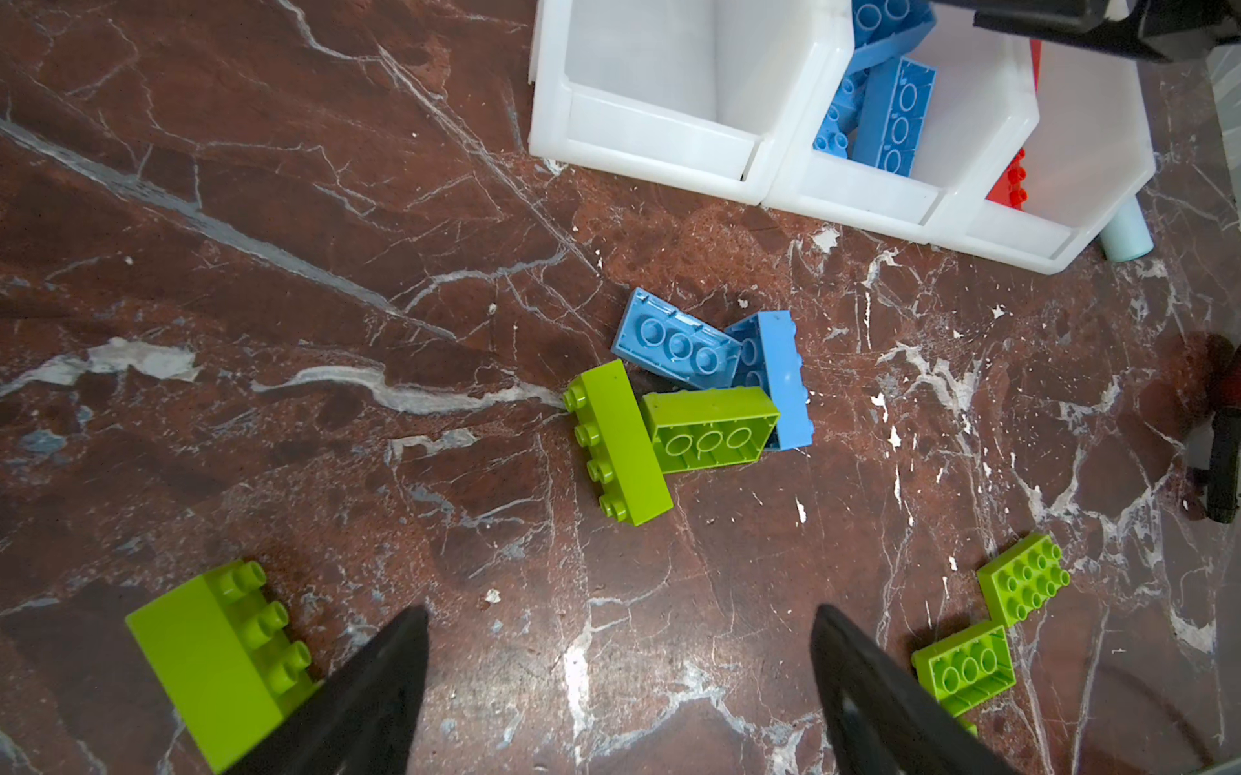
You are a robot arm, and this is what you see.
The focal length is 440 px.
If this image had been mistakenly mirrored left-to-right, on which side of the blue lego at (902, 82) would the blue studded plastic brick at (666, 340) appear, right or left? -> right
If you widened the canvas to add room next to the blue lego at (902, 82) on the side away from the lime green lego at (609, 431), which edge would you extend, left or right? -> right
